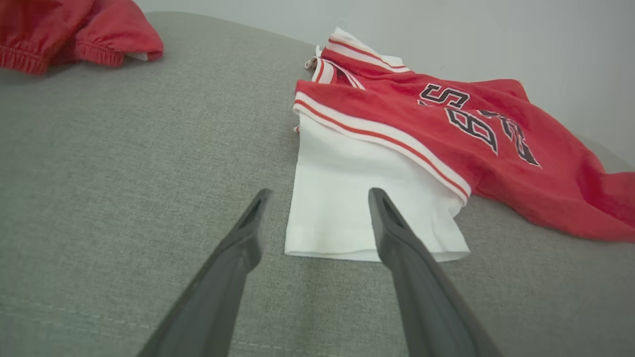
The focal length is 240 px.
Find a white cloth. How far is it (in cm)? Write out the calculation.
Location: (347, 165)
Edge pixels: (294, 184), (460, 200)
Apparent size = √((460 - 294)² + (200 - 184)²) = 167 px
Actual size ≈ 12.6 cm
Depth = focal length × actual size / apparent size = 240 × 12.6 / 167 = 18.1 cm
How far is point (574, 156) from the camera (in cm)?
28.6
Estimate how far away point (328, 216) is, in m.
0.159
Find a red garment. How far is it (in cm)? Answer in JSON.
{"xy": [56, 31], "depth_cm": 17.8}
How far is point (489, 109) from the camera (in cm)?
32.2
